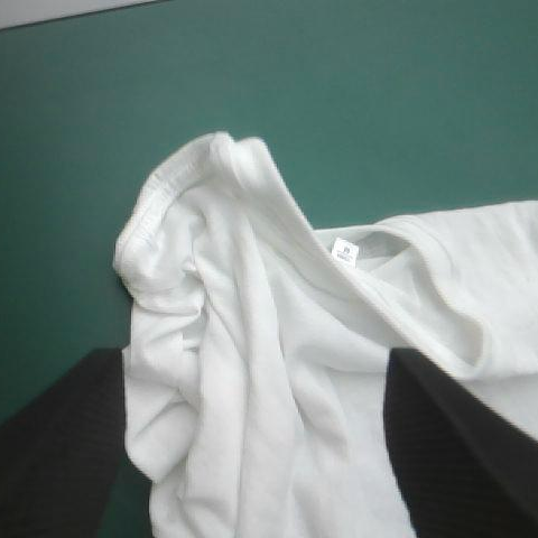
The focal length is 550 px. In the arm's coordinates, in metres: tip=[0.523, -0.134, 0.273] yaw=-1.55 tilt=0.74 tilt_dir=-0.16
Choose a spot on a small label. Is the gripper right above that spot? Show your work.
Small label: pixel (346, 252)
Spot straight below the gripper: (207, 424)
Offset right in the image ≈ 0.083 m
Offset up in the image ≈ 0.094 m
Image right, in the arm's axes = (cos(yaw), sin(yaw)) = (cos(-1.55), sin(-1.55)) = (0.021, -1.000)
Image up, in the arm's axes = (-sin(yaw), cos(yaw)) = (1.000, 0.021)
Move = offset right · image right + offset up · image up = 0.083 · (0.021, -1.000) + 0.094 · (1.000, 0.021) = (0.096, -0.081) m
Target = tip + move = (0.523, -0.134) + (0.096, -0.081) = (0.619, -0.215) m
Distance to move = √(0.096² + (-0.081)²) = 0.126 m
Lined up (within 0.02 m)? 0.126 ≥ 0.02, so no
